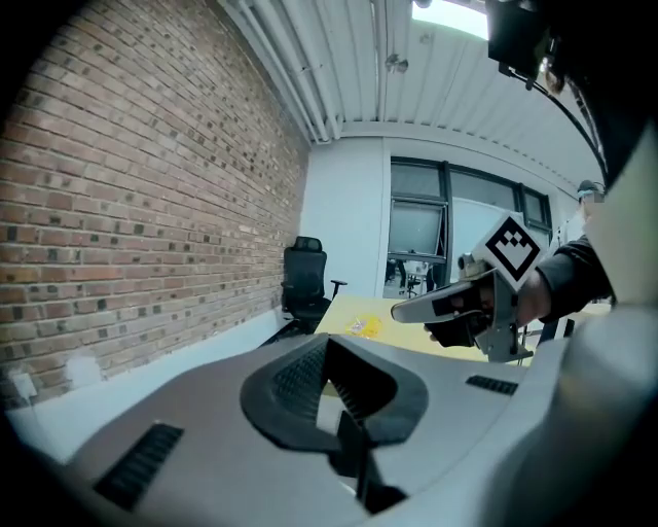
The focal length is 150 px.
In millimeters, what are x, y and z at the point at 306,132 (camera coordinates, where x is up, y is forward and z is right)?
(1749, 1753, -270)

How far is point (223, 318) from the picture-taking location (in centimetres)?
92.3

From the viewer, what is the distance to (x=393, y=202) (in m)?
2.10

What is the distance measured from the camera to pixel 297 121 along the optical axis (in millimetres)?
1519

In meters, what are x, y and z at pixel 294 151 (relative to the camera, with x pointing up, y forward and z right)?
(1.295, 1.608, -0.382)

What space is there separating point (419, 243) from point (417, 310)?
232.5cm

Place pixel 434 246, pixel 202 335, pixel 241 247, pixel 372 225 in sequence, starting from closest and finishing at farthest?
pixel 202 335 < pixel 241 247 < pixel 372 225 < pixel 434 246

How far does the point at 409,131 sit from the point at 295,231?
2129 millimetres

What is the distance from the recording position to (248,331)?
1155 mm

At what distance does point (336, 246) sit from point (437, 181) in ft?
6.46

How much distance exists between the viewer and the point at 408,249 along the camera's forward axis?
2.13 m

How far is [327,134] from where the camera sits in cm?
171.4

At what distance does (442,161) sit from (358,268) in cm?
226.6

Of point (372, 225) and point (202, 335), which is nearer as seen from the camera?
point (202, 335)

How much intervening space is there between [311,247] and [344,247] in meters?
0.42

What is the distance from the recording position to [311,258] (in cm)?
180.8

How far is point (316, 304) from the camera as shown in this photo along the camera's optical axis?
63.52 inches

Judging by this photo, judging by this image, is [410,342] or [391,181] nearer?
[410,342]

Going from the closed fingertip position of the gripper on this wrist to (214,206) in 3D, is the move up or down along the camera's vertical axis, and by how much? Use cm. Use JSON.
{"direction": "up", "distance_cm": 37.8}

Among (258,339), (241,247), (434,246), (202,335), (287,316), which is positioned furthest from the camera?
(434,246)

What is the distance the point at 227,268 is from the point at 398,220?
219.5cm

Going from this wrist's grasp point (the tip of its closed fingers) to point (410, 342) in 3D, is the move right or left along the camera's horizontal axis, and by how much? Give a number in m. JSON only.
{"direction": "right", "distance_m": 0.200}

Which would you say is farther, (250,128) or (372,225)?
(372,225)

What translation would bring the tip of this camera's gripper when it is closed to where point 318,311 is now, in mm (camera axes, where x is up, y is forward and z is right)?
(-419, 1302, -89)

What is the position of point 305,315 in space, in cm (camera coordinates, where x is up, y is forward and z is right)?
(-47.5, 130.1, -18.2)

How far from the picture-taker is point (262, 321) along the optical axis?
4.481 ft

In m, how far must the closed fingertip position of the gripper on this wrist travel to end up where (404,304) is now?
0.11
